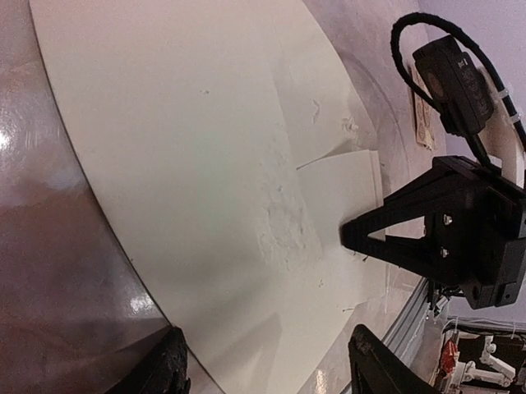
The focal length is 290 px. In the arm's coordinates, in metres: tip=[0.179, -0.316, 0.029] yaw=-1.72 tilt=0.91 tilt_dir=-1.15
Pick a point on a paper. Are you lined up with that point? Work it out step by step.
Paper: pixel (168, 102)
Spot straight below the gripper: (224, 322)
Error right in the picture ≈ -0.022 m
Error up in the picture ≈ 0.085 m
Picture right, in the arm's axes = (cos(yaw), sin(yaw)) = (cos(-1.72), sin(-1.72)) = (-0.149, -0.989)
Picture up, in the arm's axes = (-sin(yaw), cos(yaw)) = (0.989, -0.149)
Move = error right × picture right + error up × picture up = -0.022 × (-0.149, -0.989) + 0.085 × (0.989, -0.149) = (0.087, 0.009) m
Target = tip + move = (0.179, -0.316) + (0.087, 0.009) = (0.266, -0.307) m
Distance to move = √(0.087² + 0.009²) = 0.087 m
Lined up (within 0.02 m)? 0.087 ≥ 0.02, so no
